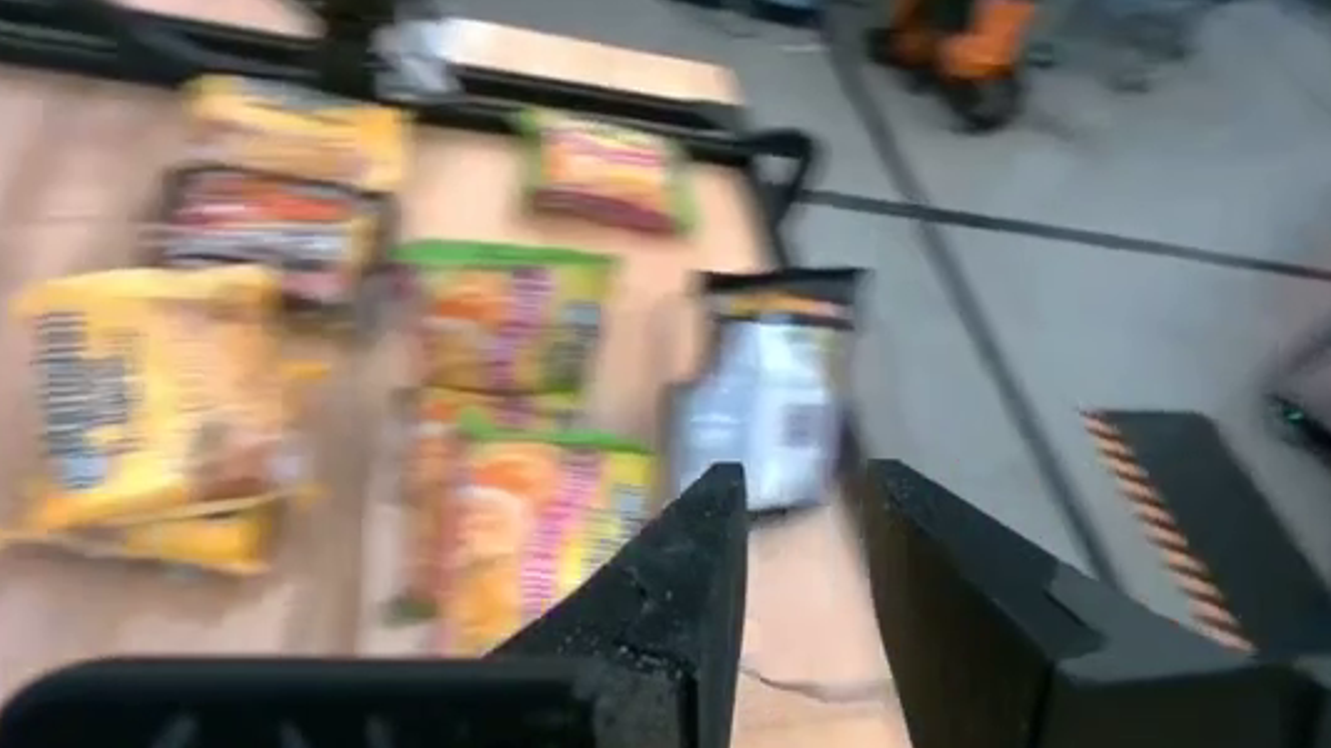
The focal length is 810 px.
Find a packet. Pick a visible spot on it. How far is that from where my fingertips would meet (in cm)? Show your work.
Where the fingertips would meet: at (802, 491), depth: about 10.9 cm
Packet: at (606, 173), depth: about 68.5 cm
Ahead = object depth - fingertip depth = 68.5 - 10.9 = 57.6 cm
Right of the fingertips: about -11.0 cm
Down from the fingertips: about -17.1 cm
Straight-line distance = sqrt(ahead^2 + right^2 + down^2) = sqrt(57.6^2 + (-11.0)^2 + (-17.1)^2) = 61.1 cm
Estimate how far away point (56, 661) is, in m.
0.374
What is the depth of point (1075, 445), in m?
2.025
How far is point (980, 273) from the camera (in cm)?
238.4
